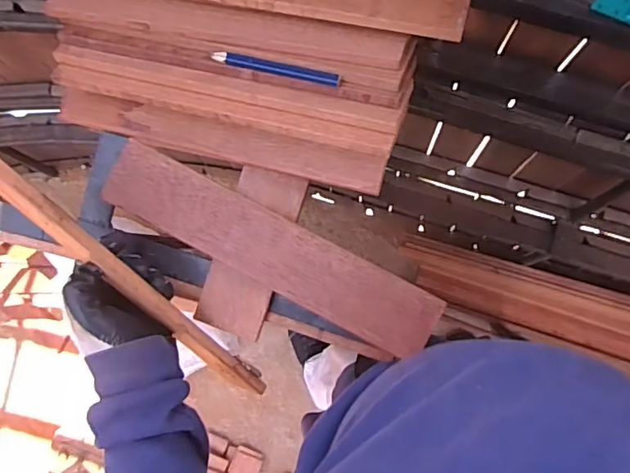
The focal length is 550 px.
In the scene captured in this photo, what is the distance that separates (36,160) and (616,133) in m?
1.225

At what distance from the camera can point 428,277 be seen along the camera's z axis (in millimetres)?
1248

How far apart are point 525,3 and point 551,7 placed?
0.078ft

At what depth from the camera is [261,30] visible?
475 millimetres

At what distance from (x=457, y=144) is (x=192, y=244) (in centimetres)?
64.5

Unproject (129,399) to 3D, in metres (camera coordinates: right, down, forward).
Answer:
(-0.153, 0.135, 0.450)

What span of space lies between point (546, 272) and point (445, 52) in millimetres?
669

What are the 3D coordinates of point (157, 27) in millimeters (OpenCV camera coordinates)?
(-141, -187, 489)

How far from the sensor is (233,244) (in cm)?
50.2

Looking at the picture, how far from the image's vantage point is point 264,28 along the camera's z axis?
476 millimetres

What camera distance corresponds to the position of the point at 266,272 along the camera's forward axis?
1.637 feet

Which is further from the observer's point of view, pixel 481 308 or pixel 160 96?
pixel 481 308

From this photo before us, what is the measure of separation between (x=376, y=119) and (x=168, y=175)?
0.657 feet

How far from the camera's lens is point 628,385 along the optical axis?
368 millimetres

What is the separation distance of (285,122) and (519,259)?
2.938 feet

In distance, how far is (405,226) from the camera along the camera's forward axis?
133.9 centimetres

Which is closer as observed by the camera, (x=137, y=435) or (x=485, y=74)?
(x=137, y=435)

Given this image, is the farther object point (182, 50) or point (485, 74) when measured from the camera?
point (485, 74)

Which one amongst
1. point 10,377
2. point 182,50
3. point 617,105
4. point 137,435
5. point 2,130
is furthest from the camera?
point 10,377

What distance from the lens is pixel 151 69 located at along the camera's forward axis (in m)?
0.502

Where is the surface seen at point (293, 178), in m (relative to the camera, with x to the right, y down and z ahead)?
(-0.020, -0.054, 0.513)

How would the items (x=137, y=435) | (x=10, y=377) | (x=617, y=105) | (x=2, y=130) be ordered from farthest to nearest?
(x=10, y=377) > (x=2, y=130) > (x=617, y=105) > (x=137, y=435)

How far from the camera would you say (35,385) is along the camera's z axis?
1452 millimetres
